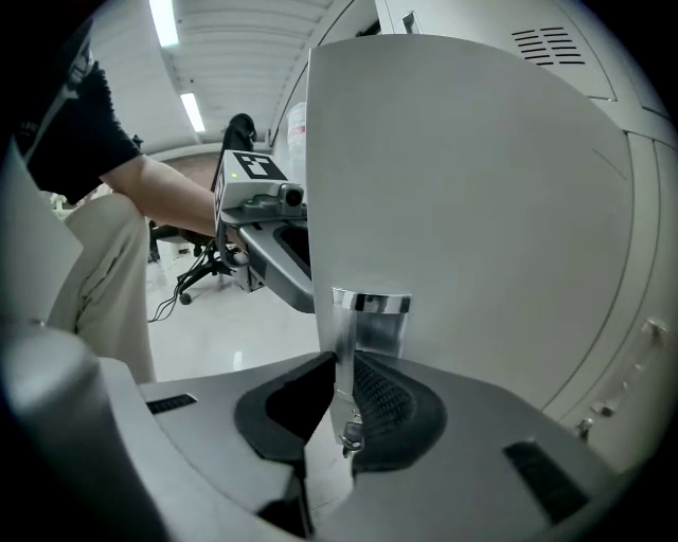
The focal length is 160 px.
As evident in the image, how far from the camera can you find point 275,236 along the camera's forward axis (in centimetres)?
14.4

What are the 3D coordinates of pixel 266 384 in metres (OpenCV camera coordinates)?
(-0.033, 0.049, 0.058)

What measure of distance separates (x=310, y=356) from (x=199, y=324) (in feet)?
2.859

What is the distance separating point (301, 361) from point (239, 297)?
39.42 inches

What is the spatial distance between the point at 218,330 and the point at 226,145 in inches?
39.94

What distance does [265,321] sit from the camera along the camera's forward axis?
67.7 cm

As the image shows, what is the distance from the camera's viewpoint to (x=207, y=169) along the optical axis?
3014 millimetres

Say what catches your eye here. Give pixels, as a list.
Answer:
- door [465,191]

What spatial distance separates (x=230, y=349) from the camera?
1.618ft

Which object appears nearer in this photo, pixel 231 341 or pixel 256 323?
pixel 231 341

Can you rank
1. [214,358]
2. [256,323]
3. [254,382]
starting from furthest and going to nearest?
[256,323] > [214,358] > [254,382]

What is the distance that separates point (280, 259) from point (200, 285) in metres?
1.486

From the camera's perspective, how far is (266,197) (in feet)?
0.497

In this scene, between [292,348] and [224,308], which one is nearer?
[292,348]

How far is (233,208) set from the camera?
0.140 meters

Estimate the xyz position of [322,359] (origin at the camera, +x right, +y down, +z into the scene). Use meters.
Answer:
(-0.012, 0.056, 0.097)

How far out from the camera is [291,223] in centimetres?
16.8

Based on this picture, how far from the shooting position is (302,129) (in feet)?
3.312
